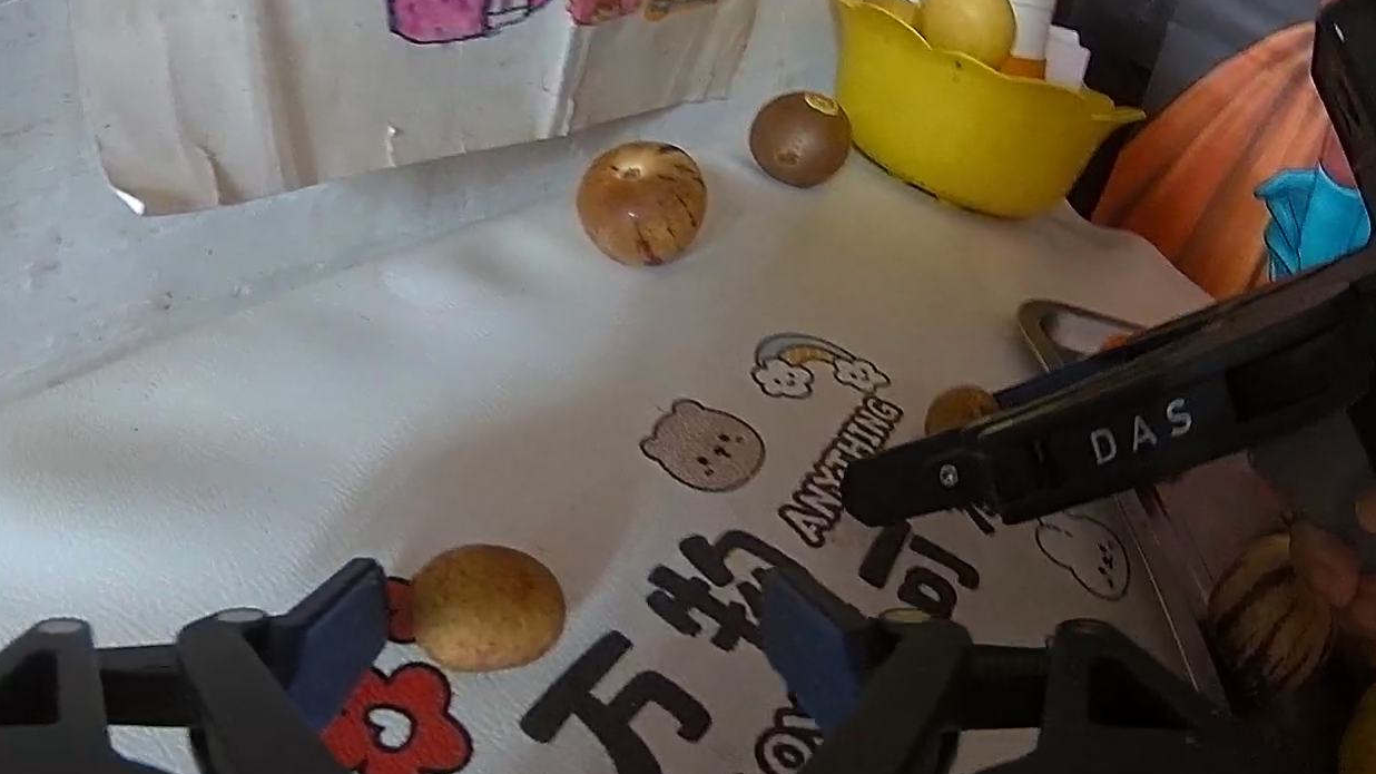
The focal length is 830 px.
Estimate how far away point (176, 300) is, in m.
0.217
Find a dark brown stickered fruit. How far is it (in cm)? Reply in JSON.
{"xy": [800, 138], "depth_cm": 40.7}
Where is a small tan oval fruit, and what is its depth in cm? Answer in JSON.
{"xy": [489, 605], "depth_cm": 14.5}
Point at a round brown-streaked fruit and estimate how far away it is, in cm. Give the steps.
Location: (641, 202)
Edges: (576, 204), (707, 204)
Size in the image = 707 − 576 = 131 px
Physical size ≈ 4.8 cm
Depth = focal length × physical size / size in the image = 830 × 4.8 / 131 = 30.4 cm
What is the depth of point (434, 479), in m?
0.199
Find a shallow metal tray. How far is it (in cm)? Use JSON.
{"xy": [1057, 319], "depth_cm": 34.2}
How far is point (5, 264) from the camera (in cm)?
16.7
